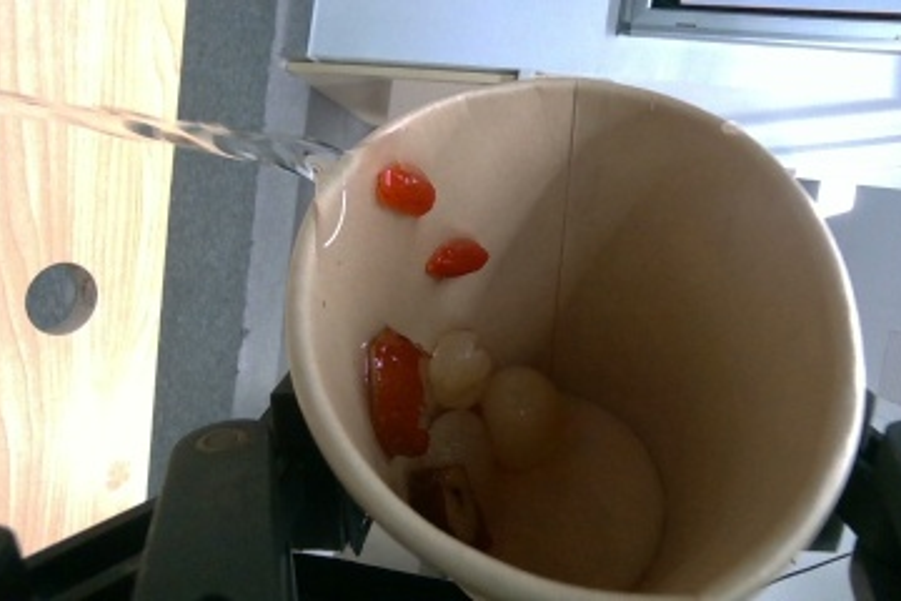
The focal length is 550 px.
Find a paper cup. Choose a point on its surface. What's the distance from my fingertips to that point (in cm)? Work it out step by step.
Where the fingertips would meet: at (542, 331), depth ≈ 11.2 cm
Paper cup: at (661, 286), depth ≈ 12.3 cm
Forward = object depth - fingertip depth = 12.3 - 11.2 = 1.1 cm
Right of the fingertips ≈ 2.8 cm
Down from the fingertips ≈ -1.0 cm
Straight-line distance = sqrt(forward^2 + right^2 + down^2) = sqrt(1.1^2 + 2.8^2 + (-1.0)^2) = 3.2 cm
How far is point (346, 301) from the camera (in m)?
0.086
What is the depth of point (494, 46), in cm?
141.4
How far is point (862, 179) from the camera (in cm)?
159.7
